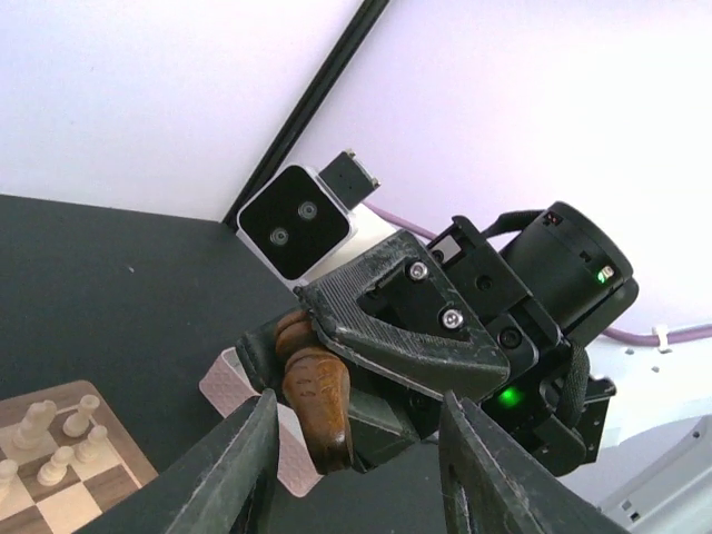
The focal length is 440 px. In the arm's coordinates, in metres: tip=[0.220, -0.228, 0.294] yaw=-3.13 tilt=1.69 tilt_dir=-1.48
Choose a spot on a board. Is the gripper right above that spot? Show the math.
Board: at (33, 508)
Going straight down, the gripper lands at: (360, 421)
Error right in the picture ≈ -0.075 m
Error up in the picture ≈ 0.136 m (measured parallel to the ground, though from here the point appears below the landing spot)
Picture right, in the arm's axes = (cos(yaw), sin(yaw)) = (cos(-3.13), sin(-3.13)) = (-1.000, -0.012)
Picture up, in the arm's axes = (-sin(yaw), cos(yaw)) = (0.012, -1.000)
Move = error right × picture right + error up × picture up = -0.075 × (-1.000, -0.012) + 0.136 × (0.012, -1.000) = (0.077, -0.135) m
Goal = tip + move = (0.220, -0.228) + (0.077, -0.135) = (0.297, -0.363) m
Length of the move = √(0.077² + (-0.135)²) = 0.155 m
Lined up (within 0.02 m)? 0.155 ≥ 0.02, so no
